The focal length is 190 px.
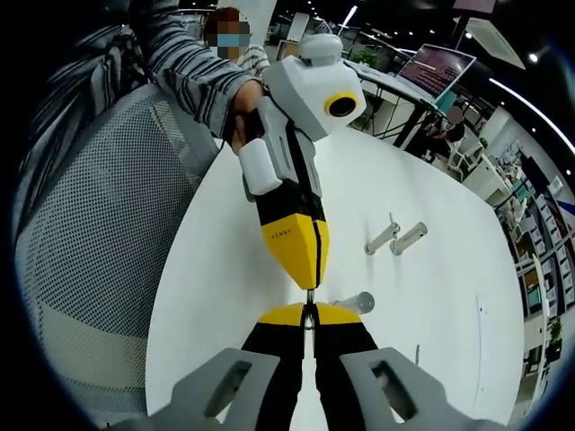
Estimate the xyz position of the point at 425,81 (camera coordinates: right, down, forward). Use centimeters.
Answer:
(40.7, -44.8, 38.8)

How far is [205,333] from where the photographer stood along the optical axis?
0.147 m

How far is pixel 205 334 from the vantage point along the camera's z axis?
0.147 m

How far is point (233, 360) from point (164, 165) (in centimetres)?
25.6

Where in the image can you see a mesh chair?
(99, 234)

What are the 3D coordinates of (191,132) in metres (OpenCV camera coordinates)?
(-0.167, -0.136, 0.240)

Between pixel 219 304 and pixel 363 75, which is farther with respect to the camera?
pixel 363 75

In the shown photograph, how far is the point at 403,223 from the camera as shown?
307mm

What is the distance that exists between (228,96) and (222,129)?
0.110 feet

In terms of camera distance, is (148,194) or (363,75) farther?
(363,75)

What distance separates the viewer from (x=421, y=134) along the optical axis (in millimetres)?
1662

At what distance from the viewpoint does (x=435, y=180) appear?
0.459 m

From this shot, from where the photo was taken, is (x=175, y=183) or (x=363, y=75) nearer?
(x=175, y=183)

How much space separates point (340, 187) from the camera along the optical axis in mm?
310

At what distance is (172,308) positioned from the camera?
0.150 m

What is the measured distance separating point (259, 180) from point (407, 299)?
0.831 ft

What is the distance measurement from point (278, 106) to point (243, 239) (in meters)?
0.151

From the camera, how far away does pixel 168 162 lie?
211 millimetres
